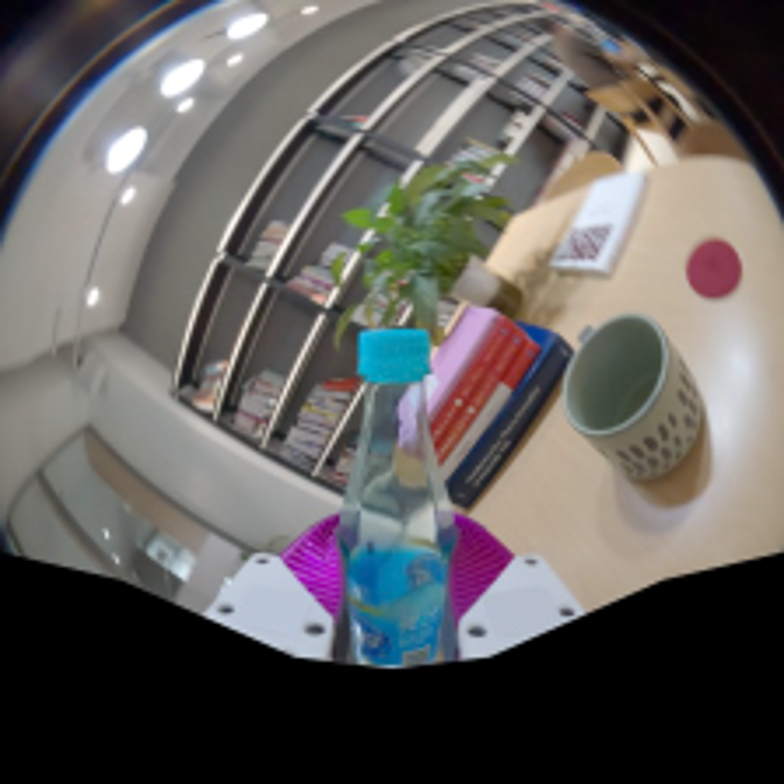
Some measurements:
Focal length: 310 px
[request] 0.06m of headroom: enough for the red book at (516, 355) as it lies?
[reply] No.
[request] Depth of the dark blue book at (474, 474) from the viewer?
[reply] Estimated at 0.370m.
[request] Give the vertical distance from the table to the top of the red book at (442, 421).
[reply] It reaches 0.107m.
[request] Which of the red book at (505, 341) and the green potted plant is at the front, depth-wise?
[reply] The red book, by the look of it.
